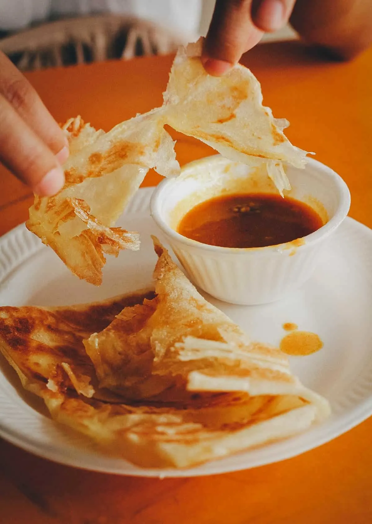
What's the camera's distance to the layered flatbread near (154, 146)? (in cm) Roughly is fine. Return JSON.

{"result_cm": 32}

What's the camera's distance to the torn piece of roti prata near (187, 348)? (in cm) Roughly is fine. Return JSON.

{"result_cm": 29}

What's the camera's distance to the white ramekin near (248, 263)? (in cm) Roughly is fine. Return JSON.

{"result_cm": 33}

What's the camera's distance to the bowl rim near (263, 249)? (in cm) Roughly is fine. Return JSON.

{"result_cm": 33}

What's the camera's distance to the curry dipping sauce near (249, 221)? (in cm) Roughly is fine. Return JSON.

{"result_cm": 37}

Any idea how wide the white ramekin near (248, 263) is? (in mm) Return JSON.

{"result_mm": 77}

